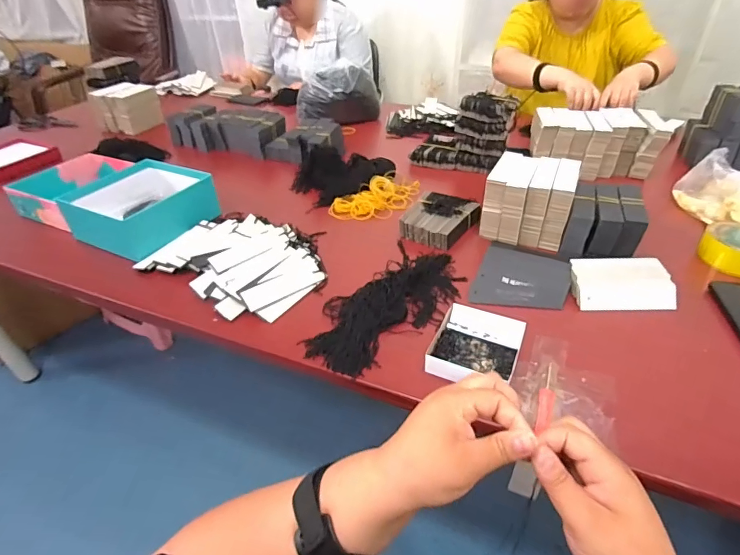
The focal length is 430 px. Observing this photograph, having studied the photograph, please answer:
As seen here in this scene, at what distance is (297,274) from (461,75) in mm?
1614

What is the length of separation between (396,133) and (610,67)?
730 millimetres

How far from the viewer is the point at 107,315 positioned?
1609 millimetres

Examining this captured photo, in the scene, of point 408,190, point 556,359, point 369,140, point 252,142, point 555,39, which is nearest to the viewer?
point 556,359

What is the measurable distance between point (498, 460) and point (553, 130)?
0.788m

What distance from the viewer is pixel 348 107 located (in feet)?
3.945

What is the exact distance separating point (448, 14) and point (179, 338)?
5.467ft

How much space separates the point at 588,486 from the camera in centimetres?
30.4

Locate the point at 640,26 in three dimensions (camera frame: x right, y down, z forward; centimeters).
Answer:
(79.6, -73.9, 127.9)

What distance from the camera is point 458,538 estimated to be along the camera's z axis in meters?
0.991

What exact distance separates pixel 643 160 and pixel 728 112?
18.4 cm

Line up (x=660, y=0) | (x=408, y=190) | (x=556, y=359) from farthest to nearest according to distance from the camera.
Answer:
(x=660, y=0)
(x=408, y=190)
(x=556, y=359)

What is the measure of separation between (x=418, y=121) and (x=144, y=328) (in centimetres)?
118.1

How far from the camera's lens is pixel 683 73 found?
1.635m

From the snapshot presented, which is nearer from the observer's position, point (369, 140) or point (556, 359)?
point (556, 359)

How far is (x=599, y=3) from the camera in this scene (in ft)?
4.259

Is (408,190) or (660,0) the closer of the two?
(408,190)

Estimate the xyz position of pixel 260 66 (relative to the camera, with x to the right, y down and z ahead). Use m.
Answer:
(-0.448, -0.863, 1.774)

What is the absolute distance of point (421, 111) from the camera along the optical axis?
1.208 m

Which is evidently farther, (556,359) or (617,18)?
(617,18)

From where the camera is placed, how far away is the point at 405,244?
0.748 metres

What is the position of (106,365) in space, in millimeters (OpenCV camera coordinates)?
(-885, 296, 1457)

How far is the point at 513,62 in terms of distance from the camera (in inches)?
49.55
